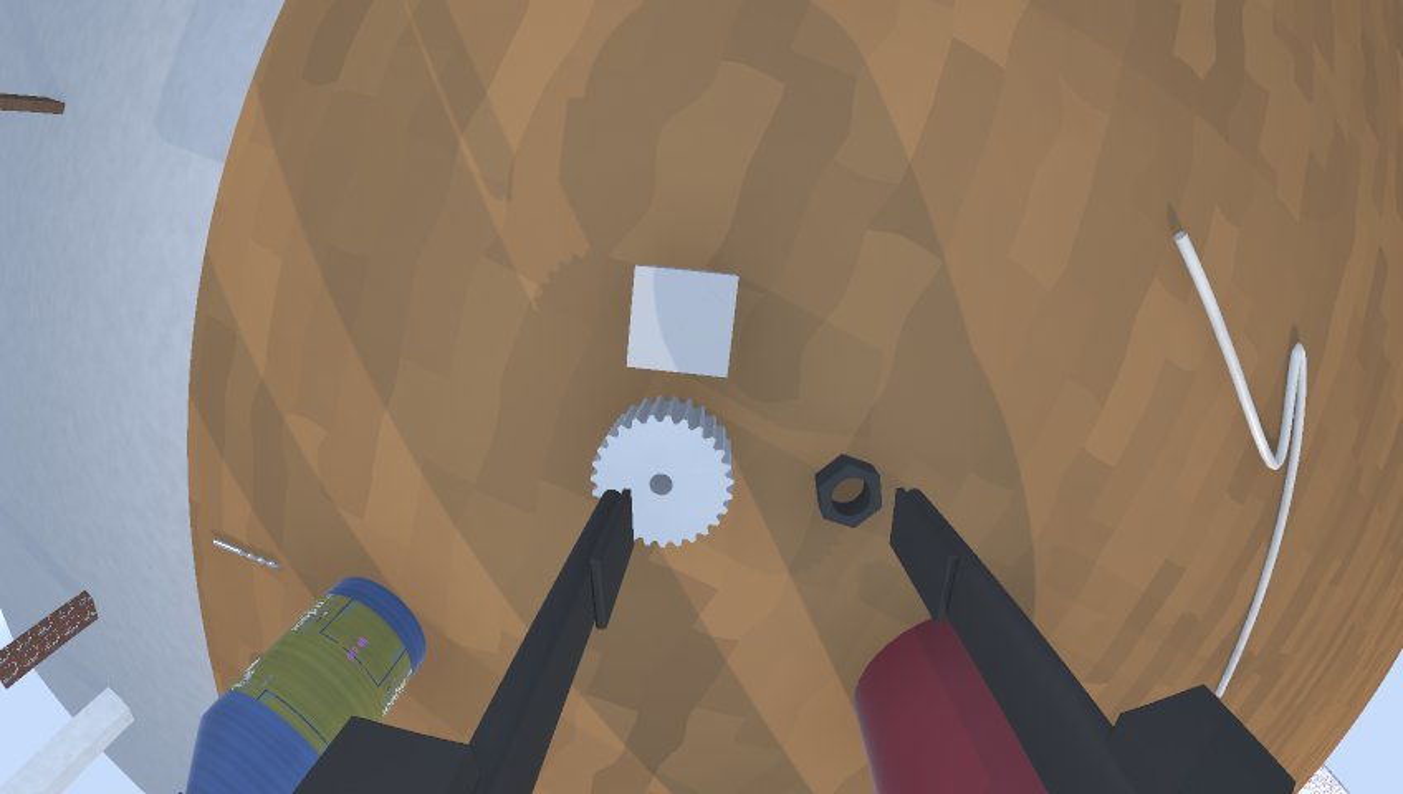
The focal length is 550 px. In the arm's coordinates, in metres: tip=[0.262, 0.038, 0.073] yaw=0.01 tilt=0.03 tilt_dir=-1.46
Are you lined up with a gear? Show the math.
Gear: pixel (672, 457)
Where the gripper would land: (755, 456)
Gap right in the picture: about -0.024 m
Gap up in the picture: about 0.008 m
Picture right, in the arm's axes = (cos(yaw), sin(yaw)) = (cos(0.01), sin(0.01)) = (1.000, 0.010)
Picture up, in the arm's axes = (-sin(yaw), cos(yaw)) = (-0.010, 1.000)
Move = gap right * picture right + gap up * picture up = -0.024 * (1.000, 0.010) + 0.008 * (-0.010, 1.000) = (-0.024, 0.008) m
Goal = tip + move = (0.262, 0.038) + (-0.024, 0.008) = (0.238, 0.046) m
Distance to move = sqrt((-0.024)^2 + 0.008^2) = 0.025 m
Lined up (within 0.02 m)? 0.025 >= 0.02, so no
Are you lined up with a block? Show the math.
Block: pixel (682, 320)
Where the gripper would land: (755, 456)
Gap right in the picture: about -0.021 m
Gap up in the picture: about 0.046 m
Picture right, in the arm's axes = (cos(yaw), sin(yaw)) = (cos(0.01), sin(0.01)) = (1.000, 0.010)
Picture up, in the arm's axes = (-sin(yaw), cos(yaw)) = (-0.010, 1.000)
Move = gap right * picture right + gap up * picture up = -0.021 * (1.000, 0.010) + 0.046 * (-0.010, 1.000) = (-0.021, 0.046) m
Goal = tip + move = (0.262, 0.038) + (-0.021, 0.046) = (0.241, 0.084) m
Distance to move = sqrt((-0.021)^2 + 0.046^2) = 0.051 m
Lined up (within 0.02 m)? 0.051 >= 0.02, so no
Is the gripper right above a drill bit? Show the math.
Drill bit: pixel (244, 553)
Where the gripper would land: (755, 456)
Gap right in the picture: about -0.237 m
Gap up in the picture: about -0.057 m
Picture right, in the arm's axes = (cos(yaw), sin(yaw)) = (cos(0.01), sin(0.01)) = (1.000, 0.010)
Picture up, in the arm's axes = (-sin(yaw), cos(yaw)) = (-0.010, 1.000)
Move = gap right * picture right + gap up * picture up = -0.237 * (1.000, 0.010) + (-0.057) * (-0.010, 1.000) = (-0.236, -0.059) m
Goal = tip + move = (0.262, 0.038) + (-0.236, -0.059) = (0.026, -0.021) m
Distance to move = sqrt((-0.236)^2 + (-0.059)^2) = 0.243 m
Lined up (within 0.02 m)? 0.243 >= 0.02, so no
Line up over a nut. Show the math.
Nut: pixel (854, 507)
Where the gripper would land: (755, 456)
Gap right in the picture: about 0.032 m
Gap up in the picture: about -0.015 m
Picture right, in the arm's axes = (cos(yaw), sin(yaw)) = (cos(0.01), sin(0.01)) = (1.000, 0.010)
Picture up, in the arm's axes = (-sin(yaw), cos(yaw)) = (-0.010, 1.000)
Move = gap right * picture right + gap up * picture up = 0.032 * (1.000, 0.010) + (-0.015) * (-0.010, 1.000) = (0.032, -0.015) m
Goal = tip + move = (0.262, 0.038) + (0.032, -0.015) = (0.294, 0.023) m
Distance to move = sqrt(0.032^2 + (-0.015)^2) = 0.035 m
Lined up before moving (within 0.02 m)? 0.035 >= 0.02, so no
